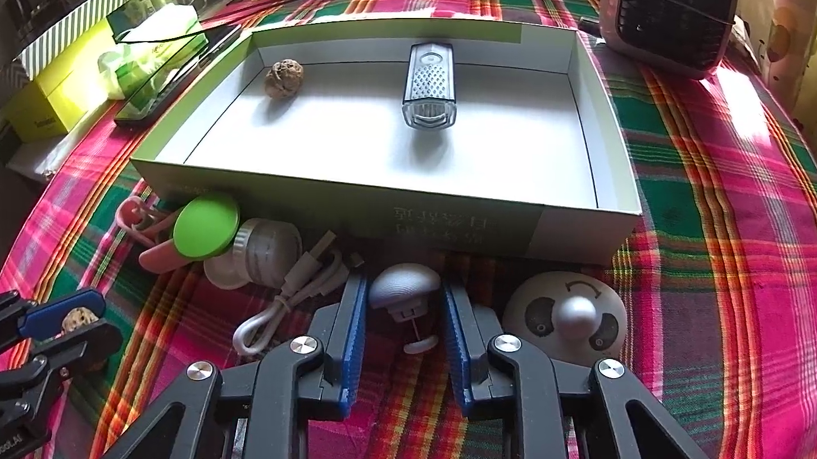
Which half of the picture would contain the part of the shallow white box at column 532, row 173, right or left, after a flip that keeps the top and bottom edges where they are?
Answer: left
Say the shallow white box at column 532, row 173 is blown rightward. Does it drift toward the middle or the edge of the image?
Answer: the edge
